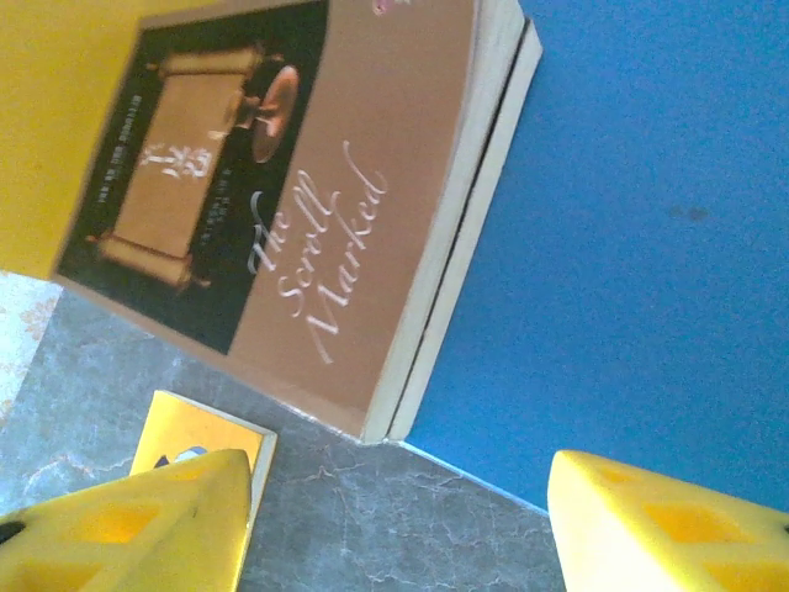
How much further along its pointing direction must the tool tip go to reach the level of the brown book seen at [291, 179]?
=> 4.1 inches
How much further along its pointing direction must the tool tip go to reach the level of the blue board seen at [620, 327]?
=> 2.0 inches
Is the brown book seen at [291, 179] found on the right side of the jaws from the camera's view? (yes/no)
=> no
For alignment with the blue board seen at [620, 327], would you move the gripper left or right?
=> right
